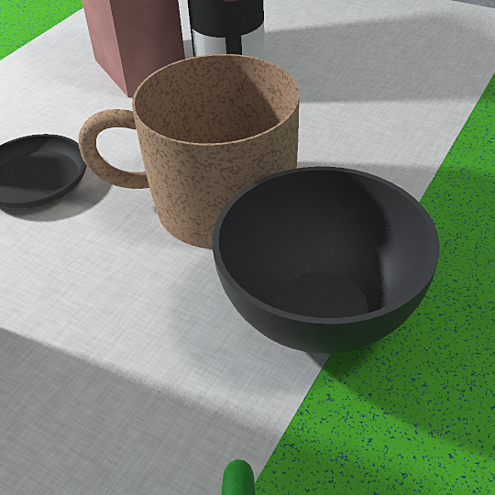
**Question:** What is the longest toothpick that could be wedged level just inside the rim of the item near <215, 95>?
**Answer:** 9 cm

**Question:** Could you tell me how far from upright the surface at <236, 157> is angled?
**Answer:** 0°

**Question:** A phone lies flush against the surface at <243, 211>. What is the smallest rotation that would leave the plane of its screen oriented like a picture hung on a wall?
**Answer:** 7°

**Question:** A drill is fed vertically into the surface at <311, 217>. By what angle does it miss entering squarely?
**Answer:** 64°

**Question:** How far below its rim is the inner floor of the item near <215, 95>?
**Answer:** 7 cm

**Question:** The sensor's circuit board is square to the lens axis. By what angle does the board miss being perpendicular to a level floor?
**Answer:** 45°

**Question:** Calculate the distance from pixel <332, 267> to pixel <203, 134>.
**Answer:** 13 cm

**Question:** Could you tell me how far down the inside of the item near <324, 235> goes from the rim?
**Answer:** 5 cm

